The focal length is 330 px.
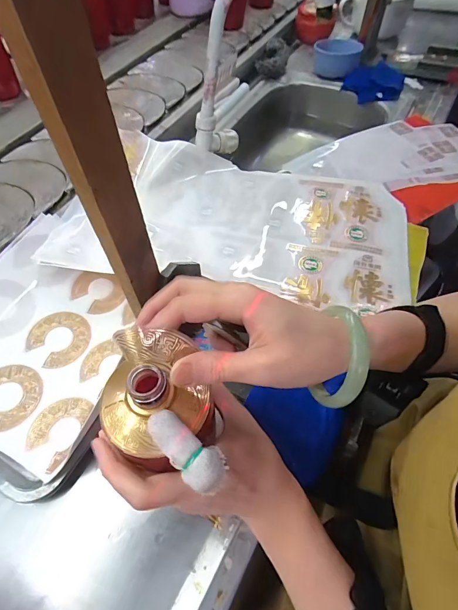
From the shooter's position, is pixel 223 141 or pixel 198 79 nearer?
pixel 223 141

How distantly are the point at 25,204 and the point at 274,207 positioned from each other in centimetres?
42.6

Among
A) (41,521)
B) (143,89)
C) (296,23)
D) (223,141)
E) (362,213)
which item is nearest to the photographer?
(41,521)

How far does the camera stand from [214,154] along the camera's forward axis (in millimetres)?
632

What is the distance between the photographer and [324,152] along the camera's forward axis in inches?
26.93

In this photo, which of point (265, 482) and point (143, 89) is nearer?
point (265, 482)

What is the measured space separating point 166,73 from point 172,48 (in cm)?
10.5

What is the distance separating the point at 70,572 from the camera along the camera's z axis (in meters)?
0.317

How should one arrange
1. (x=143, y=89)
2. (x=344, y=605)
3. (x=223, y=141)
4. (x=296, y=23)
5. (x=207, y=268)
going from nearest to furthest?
(x=344, y=605) → (x=207, y=268) → (x=223, y=141) → (x=143, y=89) → (x=296, y=23)

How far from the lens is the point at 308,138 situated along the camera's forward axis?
0.899 m

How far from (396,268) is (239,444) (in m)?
0.382

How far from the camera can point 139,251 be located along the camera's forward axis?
29.9 centimetres

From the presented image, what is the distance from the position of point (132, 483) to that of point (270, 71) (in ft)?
3.146

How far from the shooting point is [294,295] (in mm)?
473

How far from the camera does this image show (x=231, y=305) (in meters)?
0.219

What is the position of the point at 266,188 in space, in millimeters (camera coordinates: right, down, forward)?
(66, -210, 615)

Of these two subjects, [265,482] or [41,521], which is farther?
[41,521]

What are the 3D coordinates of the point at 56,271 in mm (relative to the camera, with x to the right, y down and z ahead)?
(-262, -51, 488)

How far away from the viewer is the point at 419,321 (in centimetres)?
29.4

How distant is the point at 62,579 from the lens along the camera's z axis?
1.029ft

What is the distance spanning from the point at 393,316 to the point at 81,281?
1.351ft

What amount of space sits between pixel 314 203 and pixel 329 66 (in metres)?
0.489

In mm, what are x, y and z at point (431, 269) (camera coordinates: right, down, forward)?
(644, -114, 1120)
